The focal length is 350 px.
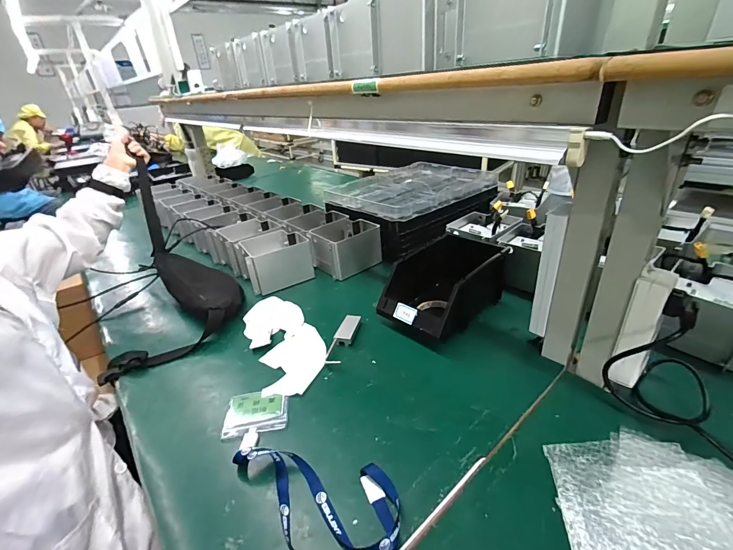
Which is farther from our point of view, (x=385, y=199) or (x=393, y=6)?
(x=385, y=199)

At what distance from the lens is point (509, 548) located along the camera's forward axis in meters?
0.373

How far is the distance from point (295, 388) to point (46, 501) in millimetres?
412

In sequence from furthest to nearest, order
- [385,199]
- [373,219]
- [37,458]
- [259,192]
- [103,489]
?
1. [259,192]
2. [385,199]
3. [373,219]
4. [103,489]
5. [37,458]

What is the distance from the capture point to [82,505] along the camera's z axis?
59.0 cm

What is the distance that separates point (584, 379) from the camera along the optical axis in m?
0.548

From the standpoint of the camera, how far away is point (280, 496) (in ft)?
1.428

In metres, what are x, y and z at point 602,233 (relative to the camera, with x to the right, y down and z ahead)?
(0.325, -0.057, 0.482)

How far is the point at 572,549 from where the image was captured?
35.9 centimetres

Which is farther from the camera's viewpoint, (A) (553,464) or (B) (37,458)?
(B) (37,458)

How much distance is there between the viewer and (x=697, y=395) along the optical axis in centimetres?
49.2

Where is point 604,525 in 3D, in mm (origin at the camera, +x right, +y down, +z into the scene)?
(250, 264, 368)

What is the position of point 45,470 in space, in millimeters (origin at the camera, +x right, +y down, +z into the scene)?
(-509, 310, 555)

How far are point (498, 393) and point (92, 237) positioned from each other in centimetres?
90.7

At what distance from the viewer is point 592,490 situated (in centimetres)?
39.7

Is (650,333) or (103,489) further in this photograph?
(103,489)

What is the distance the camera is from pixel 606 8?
38.6 centimetres

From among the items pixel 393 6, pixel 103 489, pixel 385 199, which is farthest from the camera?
pixel 385 199

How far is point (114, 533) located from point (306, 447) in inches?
16.29

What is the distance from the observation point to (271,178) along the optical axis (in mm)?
1936

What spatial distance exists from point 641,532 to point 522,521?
0.112m

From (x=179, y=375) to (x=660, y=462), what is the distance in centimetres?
72.2

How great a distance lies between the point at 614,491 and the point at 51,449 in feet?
2.656
